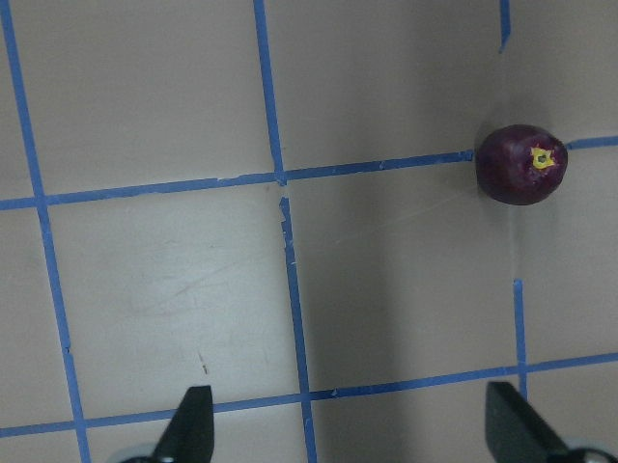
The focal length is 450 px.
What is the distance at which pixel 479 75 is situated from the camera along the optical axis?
0.451 metres

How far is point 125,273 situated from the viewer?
45.4cm

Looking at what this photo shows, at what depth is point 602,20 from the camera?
0.451 metres

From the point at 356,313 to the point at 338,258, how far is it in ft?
0.208

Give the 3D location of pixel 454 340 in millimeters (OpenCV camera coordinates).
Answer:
(154, 115, 482)

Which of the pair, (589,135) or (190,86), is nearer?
(190,86)

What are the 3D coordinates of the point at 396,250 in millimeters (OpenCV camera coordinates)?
(88, 18, 467)

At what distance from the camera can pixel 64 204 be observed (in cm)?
44.3

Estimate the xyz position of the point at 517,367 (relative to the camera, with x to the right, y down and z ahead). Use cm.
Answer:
(22.5, 14.8, 49.0)

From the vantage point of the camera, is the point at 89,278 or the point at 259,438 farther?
the point at 259,438

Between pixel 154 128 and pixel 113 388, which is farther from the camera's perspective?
pixel 113 388

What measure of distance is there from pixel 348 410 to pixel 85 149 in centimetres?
38.1

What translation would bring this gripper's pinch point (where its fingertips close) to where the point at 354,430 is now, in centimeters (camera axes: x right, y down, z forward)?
(3.5, 15.8, 32.8)

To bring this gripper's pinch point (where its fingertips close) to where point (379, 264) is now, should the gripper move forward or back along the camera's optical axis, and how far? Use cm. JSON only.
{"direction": "forward", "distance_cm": 30.8}

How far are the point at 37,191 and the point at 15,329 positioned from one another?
144 mm

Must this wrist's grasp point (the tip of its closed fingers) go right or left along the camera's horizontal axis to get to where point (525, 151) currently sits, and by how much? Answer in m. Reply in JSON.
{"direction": "right", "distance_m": 0.175}

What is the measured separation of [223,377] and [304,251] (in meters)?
0.160

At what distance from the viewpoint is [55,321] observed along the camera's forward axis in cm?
45.6

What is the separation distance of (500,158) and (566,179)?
117 mm

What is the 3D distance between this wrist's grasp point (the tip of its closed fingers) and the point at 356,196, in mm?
315

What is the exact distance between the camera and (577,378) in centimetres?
49.6

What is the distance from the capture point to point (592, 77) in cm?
45.8

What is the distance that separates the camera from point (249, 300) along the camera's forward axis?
1.524 feet

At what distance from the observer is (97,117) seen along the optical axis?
435 mm

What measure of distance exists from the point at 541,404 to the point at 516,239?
190 mm
